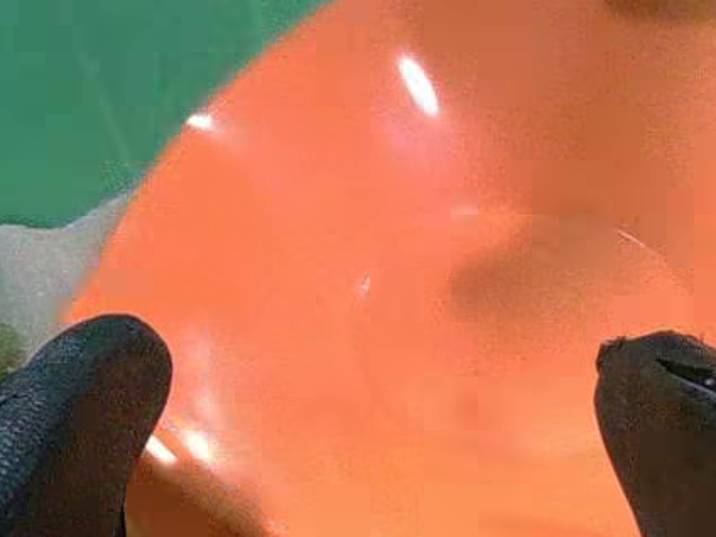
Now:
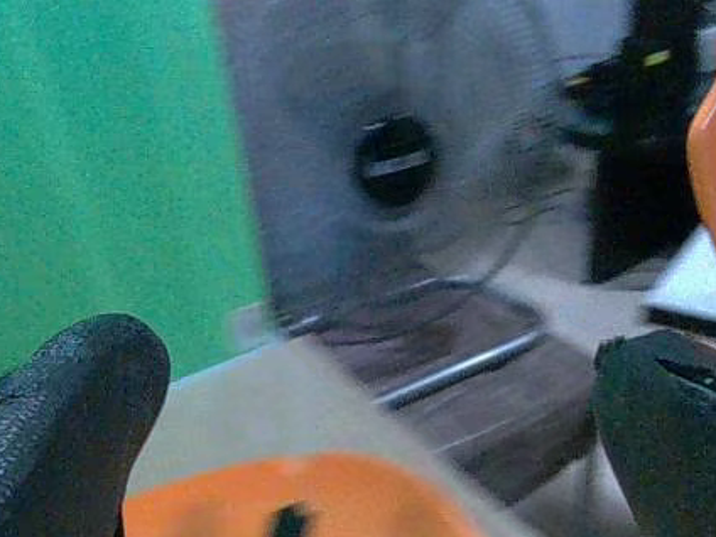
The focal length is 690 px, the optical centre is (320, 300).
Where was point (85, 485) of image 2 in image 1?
on the gripper
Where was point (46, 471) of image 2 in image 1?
on the gripper
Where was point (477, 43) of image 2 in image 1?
out of view
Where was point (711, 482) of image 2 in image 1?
on the gripper
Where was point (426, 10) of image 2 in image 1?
out of view
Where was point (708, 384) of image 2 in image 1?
on the gripper
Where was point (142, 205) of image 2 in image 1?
out of view
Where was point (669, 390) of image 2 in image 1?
on the gripper
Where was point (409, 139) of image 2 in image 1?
out of view
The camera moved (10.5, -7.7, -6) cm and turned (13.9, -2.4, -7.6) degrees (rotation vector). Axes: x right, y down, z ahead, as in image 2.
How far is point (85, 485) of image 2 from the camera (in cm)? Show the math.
Same point in image 1: it moves with the camera, so can't triangulate
Depth ~ 7.4 cm
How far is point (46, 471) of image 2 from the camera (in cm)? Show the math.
Same point in image 1: it moves with the camera, so can't triangulate
Depth ~ 6.6 cm
